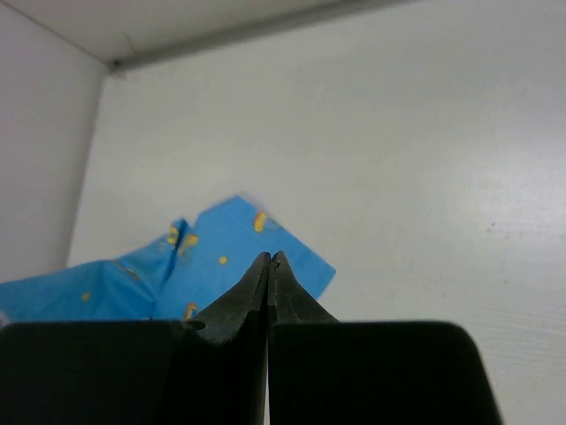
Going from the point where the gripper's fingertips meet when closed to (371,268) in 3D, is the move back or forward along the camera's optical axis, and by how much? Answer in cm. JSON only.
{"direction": "forward", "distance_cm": 26.3}

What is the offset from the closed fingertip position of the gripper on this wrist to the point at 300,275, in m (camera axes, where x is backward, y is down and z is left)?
(-0.303, 0.059, -0.025)

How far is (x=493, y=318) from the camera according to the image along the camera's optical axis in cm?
34.5

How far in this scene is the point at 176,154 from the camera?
0.62 metres

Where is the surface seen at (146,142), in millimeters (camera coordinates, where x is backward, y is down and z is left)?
(-666, -139, 265)

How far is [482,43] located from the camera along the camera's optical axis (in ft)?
1.35

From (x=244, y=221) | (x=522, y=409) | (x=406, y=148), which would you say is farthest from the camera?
(x=244, y=221)

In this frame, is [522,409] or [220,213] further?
[220,213]

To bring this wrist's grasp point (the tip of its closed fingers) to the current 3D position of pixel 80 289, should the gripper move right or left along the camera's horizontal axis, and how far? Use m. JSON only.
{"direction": "left", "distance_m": 0.248}

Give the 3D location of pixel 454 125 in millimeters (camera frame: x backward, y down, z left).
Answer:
(-405, -105, -198)

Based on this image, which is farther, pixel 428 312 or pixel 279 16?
pixel 279 16

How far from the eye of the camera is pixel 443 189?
15.48 inches

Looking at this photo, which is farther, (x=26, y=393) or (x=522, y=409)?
(x=522, y=409)

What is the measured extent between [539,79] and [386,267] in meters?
0.26

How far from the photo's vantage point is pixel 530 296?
1.100 feet

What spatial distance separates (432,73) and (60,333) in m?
0.49

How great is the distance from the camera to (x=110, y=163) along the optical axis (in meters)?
0.70

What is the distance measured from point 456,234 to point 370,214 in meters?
0.10

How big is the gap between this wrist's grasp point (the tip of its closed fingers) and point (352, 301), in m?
0.29

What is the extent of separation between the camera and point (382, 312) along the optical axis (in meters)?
0.40

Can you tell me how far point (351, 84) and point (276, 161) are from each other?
0.15 m

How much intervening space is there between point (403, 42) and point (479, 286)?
0.32m

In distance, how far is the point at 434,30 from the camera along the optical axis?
445mm

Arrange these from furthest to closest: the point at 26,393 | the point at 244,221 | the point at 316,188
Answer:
the point at 244,221
the point at 316,188
the point at 26,393

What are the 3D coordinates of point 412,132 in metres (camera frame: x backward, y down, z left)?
(-0.427, -0.101, -0.157)

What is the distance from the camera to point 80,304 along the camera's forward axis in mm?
421

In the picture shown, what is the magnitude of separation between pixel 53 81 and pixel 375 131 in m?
0.62
